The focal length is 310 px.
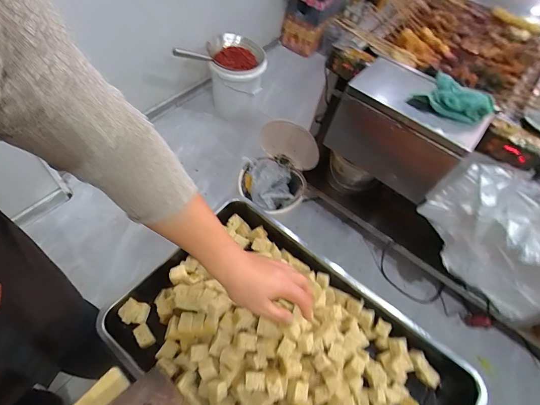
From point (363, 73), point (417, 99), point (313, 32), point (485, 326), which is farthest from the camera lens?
point (313, 32)

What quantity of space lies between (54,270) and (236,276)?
0.388 m

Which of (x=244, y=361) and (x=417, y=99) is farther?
(x=417, y=99)

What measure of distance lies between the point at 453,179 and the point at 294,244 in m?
0.496

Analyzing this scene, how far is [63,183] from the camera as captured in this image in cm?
144.0

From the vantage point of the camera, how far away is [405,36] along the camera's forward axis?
37.14 inches

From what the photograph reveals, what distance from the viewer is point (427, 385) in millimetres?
616

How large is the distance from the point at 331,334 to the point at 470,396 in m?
0.256

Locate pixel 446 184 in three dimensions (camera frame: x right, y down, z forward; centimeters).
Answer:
(47.3, -4.9, 90.3)

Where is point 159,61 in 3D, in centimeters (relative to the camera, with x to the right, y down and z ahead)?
(-60.4, -76.5, 164.7)

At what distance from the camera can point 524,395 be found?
1209 millimetres

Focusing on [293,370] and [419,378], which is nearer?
[293,370]

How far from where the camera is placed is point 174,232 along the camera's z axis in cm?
39.5

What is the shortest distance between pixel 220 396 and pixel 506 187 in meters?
0.856

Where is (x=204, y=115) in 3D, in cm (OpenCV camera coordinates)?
(-40.7, -52.8, 187.6)

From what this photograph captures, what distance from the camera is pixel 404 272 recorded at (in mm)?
1451

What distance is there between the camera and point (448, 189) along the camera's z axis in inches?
35.61

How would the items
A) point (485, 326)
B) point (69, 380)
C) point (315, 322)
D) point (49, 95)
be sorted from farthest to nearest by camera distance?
1. point (485, 326)
2. point (69, 380)
3. point (315, 322)
4. point (49, 95)

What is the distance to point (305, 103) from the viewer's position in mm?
1844

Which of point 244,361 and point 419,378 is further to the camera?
point 419,378

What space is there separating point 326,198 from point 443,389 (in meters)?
0.948

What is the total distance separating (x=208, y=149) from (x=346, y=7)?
139.3 cm

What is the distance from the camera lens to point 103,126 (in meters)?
0.290
